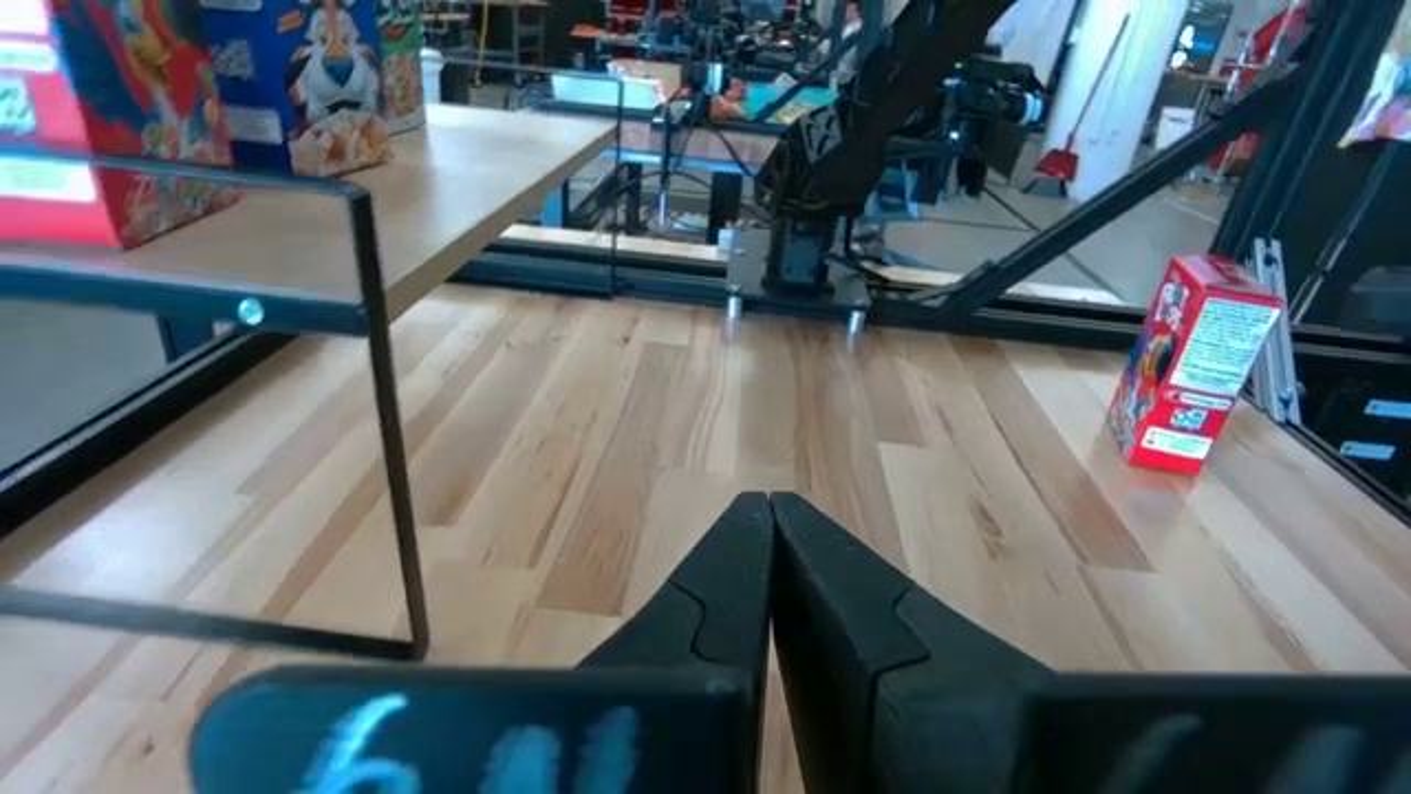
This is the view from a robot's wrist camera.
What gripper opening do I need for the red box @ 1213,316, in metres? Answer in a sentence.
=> The estimated width of the red box @ 1213,316 is 0.068 m.
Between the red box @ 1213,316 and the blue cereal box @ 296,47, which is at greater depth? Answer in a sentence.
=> Comparing the red box @ 1213,316 with the blue cereal box @ 296,47, the object at greater depth is the red box.
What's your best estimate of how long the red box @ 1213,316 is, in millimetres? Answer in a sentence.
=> The estimated length of the red box @ 1213,316 is 131 mm.
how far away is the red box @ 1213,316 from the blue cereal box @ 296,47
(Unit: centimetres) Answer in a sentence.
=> The straight-line distance between the blue cereal box @ 296,47 and the red box @ 1213,316 is 48.5 cm.
